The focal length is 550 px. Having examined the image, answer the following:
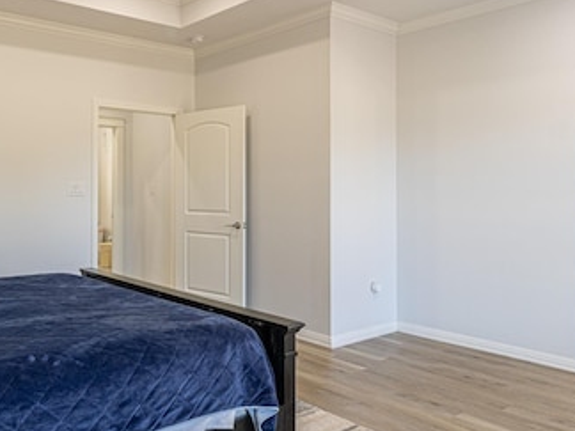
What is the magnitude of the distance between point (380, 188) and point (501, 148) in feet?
3.07

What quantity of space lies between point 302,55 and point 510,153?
169 centimetres

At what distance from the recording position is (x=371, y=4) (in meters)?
4.31

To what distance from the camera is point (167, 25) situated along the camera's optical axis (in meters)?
4.53

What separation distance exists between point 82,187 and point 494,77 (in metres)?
3.34

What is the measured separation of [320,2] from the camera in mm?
4184

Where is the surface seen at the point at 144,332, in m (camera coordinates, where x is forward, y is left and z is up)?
(2.04, 0.54, -0.44)

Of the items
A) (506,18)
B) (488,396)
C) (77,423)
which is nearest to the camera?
(77,423)

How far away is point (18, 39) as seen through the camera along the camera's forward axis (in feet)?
13.5

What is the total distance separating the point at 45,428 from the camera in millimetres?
1603

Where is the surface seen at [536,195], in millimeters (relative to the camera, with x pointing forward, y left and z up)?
(4221, -1686, 143)

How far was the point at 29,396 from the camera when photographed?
158 cm

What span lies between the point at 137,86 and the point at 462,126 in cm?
278

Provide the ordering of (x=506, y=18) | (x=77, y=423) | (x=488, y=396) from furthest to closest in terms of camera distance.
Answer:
(x=506, y=18) → (x=488, y=396) → (x=77, y=423)

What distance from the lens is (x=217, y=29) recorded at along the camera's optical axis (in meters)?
4.69

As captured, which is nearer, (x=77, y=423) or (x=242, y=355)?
(x=77, y=423)

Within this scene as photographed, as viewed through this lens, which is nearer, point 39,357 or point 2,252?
point 39,357

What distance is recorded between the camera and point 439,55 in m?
4.68

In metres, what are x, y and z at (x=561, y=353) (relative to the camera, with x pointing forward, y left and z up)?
(4.15, -1.79, -0.93)

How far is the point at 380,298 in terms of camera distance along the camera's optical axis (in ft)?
15.9

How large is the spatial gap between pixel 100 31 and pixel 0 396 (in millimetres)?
3798

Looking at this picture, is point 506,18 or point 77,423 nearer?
point 77,423

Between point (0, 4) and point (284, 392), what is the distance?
3.45m
